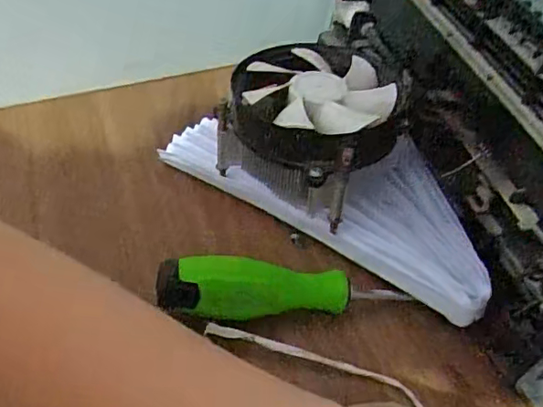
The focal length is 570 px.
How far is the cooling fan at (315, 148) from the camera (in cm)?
32.9
